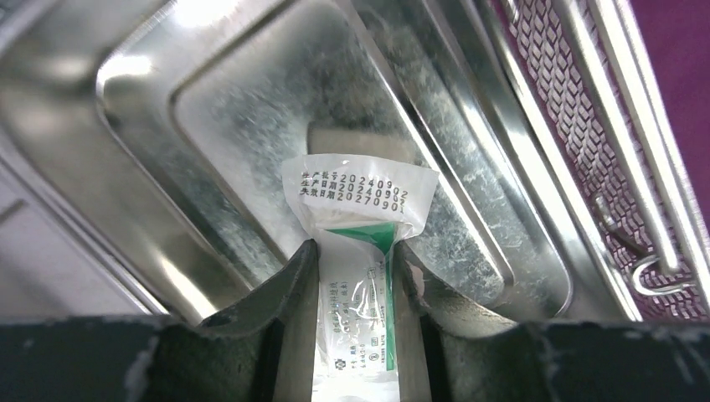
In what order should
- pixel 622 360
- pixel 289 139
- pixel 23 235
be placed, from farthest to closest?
1. pixel 23 235
2. pixel 289 139
3. pixel 622 360

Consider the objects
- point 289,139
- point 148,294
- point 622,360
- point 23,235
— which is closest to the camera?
point 622,360

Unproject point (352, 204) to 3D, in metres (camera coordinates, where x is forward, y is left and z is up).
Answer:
(0.133, 0.003, -0.001)

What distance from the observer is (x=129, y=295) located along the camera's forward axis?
139mm

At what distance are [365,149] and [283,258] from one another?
0.070 meters

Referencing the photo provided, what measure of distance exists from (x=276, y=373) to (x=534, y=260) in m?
0.152

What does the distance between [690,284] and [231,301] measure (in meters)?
0.184

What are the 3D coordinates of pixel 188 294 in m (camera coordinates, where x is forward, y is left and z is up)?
(0.157, 0.075, -0.040)

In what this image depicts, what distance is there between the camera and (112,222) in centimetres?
14.3

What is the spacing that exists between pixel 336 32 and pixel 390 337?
0.426 ft

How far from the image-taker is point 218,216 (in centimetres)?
17.7

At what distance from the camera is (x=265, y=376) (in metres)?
0.058

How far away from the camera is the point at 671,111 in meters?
0.155

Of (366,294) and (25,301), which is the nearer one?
(366,294)

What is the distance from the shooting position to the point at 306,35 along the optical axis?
0.481ft

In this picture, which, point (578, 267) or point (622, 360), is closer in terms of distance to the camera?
point (622, 360)

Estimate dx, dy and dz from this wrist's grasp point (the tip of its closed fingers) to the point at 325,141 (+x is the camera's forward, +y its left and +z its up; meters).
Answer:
(0.012, 0.014, 0.046)

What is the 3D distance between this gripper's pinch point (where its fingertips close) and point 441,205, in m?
0.046

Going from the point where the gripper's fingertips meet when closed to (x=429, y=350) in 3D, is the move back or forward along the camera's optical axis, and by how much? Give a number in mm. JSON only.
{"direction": "back", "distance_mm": 84}

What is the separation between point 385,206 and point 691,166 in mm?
146

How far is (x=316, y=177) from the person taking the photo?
0.131 meters

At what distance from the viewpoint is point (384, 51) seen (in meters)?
0.148

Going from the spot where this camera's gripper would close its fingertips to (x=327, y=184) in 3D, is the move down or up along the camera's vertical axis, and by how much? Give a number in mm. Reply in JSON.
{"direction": "up", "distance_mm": 25}

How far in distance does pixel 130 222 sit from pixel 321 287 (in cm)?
8.5

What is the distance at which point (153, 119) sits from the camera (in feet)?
0.527

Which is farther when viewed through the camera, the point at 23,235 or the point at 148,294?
the point at 23,235

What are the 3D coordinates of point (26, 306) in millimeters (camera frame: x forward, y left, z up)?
(201, 187, -58)
